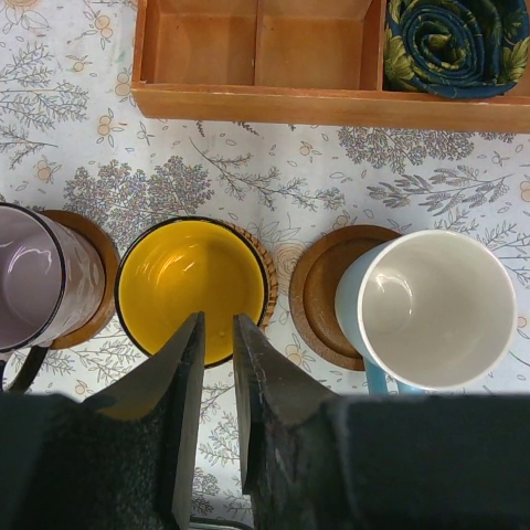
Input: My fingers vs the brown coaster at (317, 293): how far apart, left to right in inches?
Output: right by 2.9
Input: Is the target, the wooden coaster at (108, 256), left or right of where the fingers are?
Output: left
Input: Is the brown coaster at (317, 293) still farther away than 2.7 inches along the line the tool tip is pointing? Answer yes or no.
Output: Yes
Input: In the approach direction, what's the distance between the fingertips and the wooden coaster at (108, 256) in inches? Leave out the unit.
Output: 5.6
